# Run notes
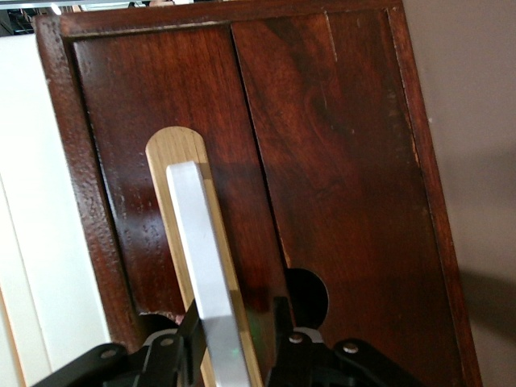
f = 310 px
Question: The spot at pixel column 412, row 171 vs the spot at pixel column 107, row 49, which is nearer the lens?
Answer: The closer one is the spot at pixel column 107, row 49.

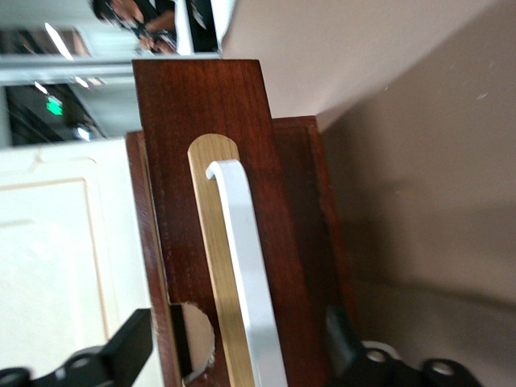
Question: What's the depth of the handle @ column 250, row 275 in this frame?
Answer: It's 5.4 inches away.

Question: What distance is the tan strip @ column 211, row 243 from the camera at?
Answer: I'd estimate 6.3 inches.

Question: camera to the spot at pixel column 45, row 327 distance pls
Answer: I'd estimate 10.7 inches.

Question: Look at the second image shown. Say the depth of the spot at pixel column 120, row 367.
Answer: I'd estimate 4.5 inches.

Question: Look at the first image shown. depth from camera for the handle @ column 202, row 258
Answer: It's roughly 5.2 inches from the lens.

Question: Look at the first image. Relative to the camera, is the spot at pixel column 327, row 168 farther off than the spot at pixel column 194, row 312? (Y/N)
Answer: Y

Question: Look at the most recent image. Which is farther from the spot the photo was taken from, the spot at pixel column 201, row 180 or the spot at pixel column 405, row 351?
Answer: the spot at pixel column 405, row 351

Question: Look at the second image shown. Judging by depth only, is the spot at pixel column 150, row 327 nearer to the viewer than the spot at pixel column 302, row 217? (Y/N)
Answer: Y

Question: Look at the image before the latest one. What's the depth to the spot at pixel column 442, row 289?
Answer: It's 7.5 inches away.

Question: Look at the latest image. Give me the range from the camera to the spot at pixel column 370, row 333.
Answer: Close to 11.9 inches.

